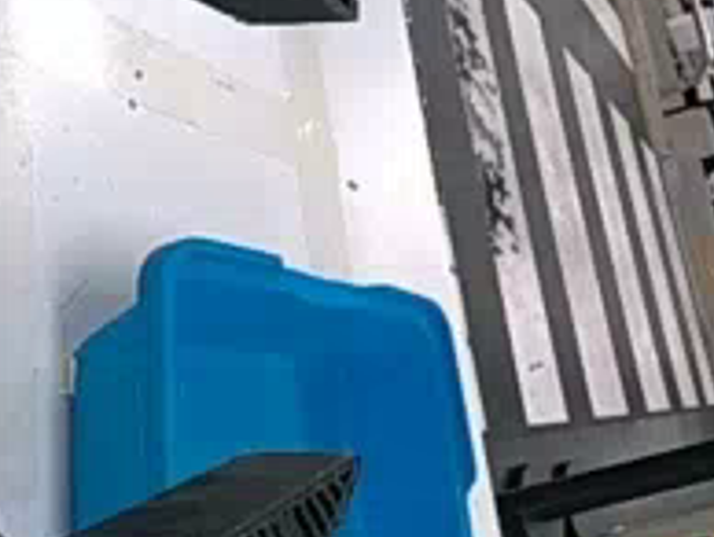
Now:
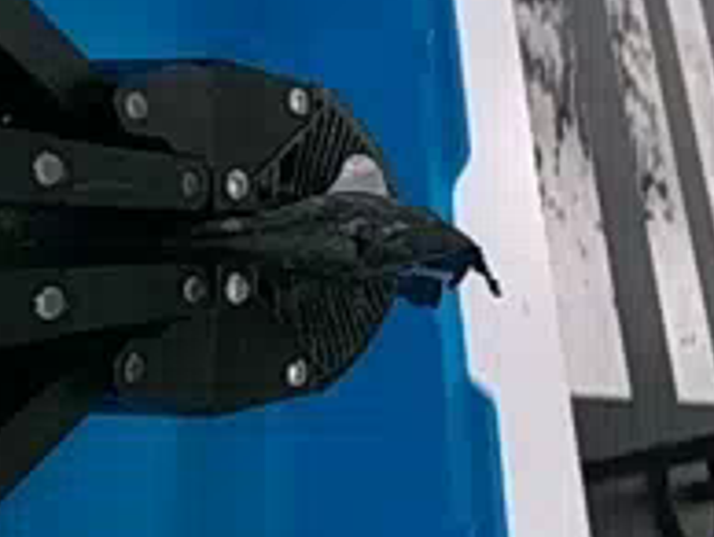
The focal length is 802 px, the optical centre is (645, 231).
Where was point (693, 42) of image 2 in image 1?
[535, 69]
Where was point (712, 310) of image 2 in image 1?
[556, 333]
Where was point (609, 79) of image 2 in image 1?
[458, 119]
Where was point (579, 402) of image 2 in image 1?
hidden
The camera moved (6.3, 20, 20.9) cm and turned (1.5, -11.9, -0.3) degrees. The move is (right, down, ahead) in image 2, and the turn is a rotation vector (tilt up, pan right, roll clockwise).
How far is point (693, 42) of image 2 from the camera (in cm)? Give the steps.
In image 1: (535, 69)
Lens distortion: small
Corrected for the turn = (535, 69) rotated by (-1.5, 11.9, 0.3) degrees = (703, 92)
Parallax in y = 92 - 42 = 50 px
Pixels from centre = 92 - 231 = -139 px
Depth = (focal length × move down - pixels from centre × move ahead) / parallax = (802 × 20 - (-139) × 20.9) / 50 = (16040 - (-2905.1)) / 50 = 18945.1 / 50 = 378.9 cm
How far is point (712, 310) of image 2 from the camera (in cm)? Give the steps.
In image 1: (556, 333)
Lens distortion: small
Corrected for the turn = (556, 333) rotated by (-1.5, 11.9, 0.3) degrees = (723, 354)
Parallax in y = 354 - 310 = 44 px
Pixels from centre = 354 - 231 = 123 px
Depth = (focal length × move down - pixels from centre × move ahead) / parallax = (802 × 20 - 123 × 20.9) / 44 = (16040 - 2570.7) / 44 = 13469.3 / 44 = 306.1 cm
